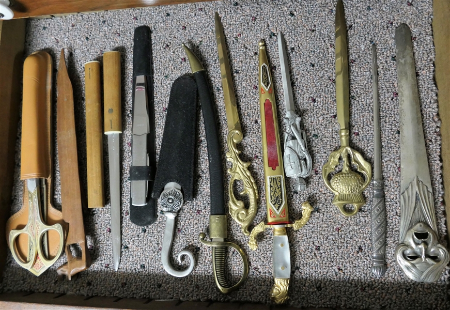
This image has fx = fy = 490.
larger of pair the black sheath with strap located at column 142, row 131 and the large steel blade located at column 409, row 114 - The black sheath with strap.
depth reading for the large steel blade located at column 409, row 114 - 44.9 cm.
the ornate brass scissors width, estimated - 5.3 cm.
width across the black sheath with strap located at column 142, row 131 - 2.0 cm.
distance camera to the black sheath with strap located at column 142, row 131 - 48.2 cm.
